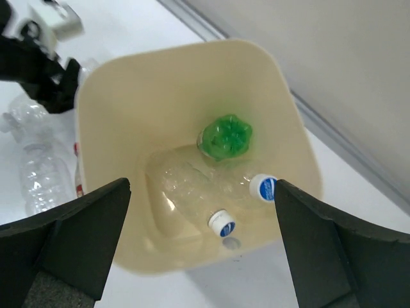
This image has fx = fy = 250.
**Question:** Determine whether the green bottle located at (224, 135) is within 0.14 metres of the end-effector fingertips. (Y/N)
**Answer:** N

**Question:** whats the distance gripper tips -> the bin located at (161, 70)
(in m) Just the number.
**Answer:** 0.167

